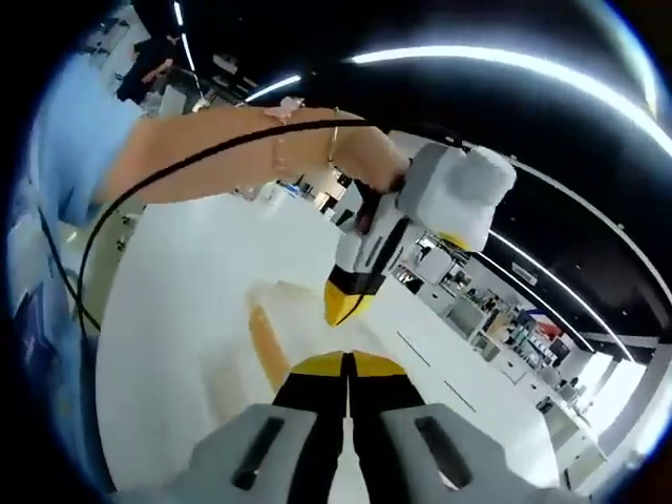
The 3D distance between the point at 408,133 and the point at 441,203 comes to 395.3 cm.
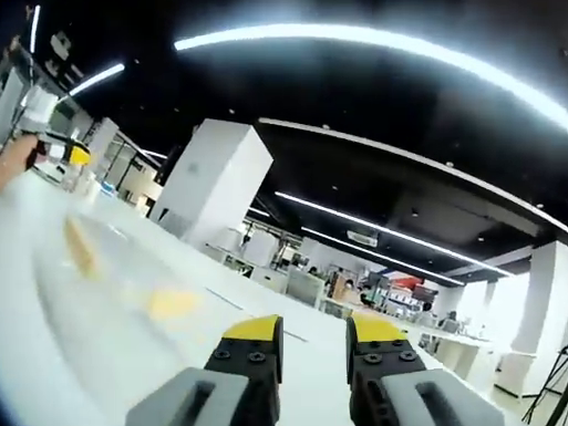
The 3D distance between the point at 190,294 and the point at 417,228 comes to 475.0 cm.
